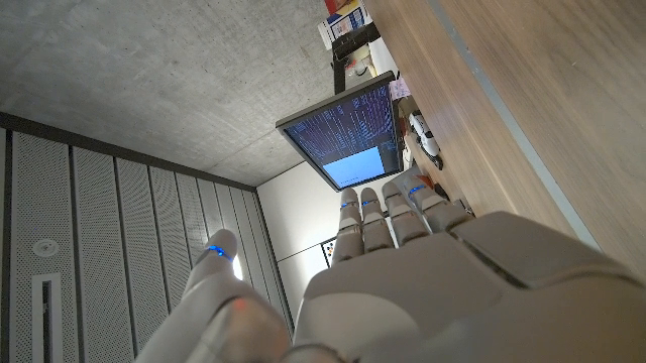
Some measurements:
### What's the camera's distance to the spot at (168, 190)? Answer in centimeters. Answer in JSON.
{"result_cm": 162.9}

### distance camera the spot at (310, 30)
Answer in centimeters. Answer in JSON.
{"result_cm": 121.7}

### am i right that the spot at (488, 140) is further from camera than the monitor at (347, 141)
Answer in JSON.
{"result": false}

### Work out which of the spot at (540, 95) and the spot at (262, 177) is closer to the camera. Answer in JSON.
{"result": "spot at (540, 95)"}

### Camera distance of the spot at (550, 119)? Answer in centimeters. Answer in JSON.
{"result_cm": 20.1}

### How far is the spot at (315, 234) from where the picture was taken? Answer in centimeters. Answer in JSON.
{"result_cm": 237.7}

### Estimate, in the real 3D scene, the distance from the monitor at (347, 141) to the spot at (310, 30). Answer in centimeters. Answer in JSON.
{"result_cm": 76.1}

